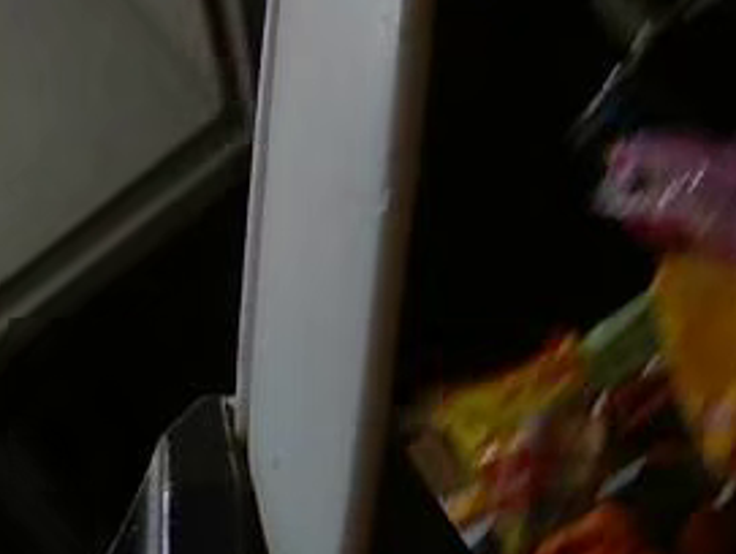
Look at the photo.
<question>When you look at this photo, can you tell me which of the two, the spot at pixel column 368, row 202 or the spot at pixel column 677, row 549, is positioned farther away from the camera that took it?</question>
<answer>the spot at pixel column 677, row 549</answer>
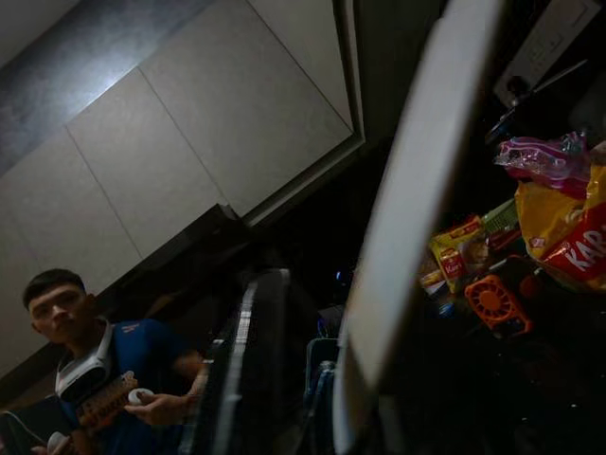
<question>When you look at this photo, can you tell me which of the two, the spot at pixel column 145, row 75 or the spot at pixel column 161, row 375, is positioned farther away from the camera that took it?</question>
<answer>the spot at pixel column 145, row 75</answer>
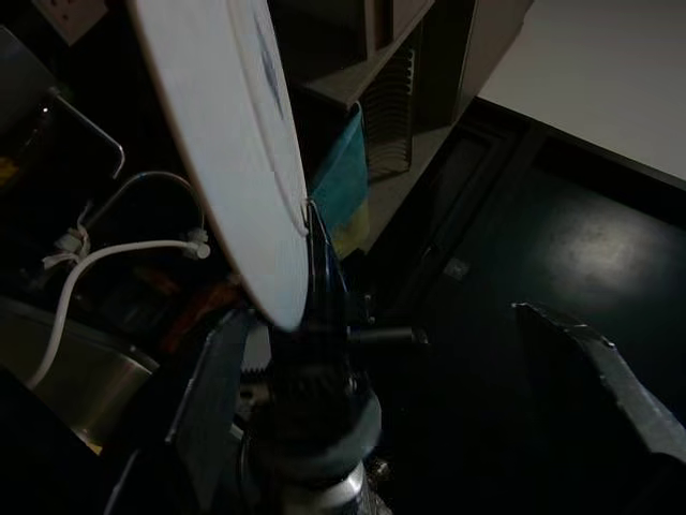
<question>When you look at this photo, can you tell me which of the two, the spot at pixel column 354, row 200 or the spot at pixel column 91, row 354, is positioned farther away from the camera that took it?</question>
<answer>the spot at pixel column 354, row 200</answer>
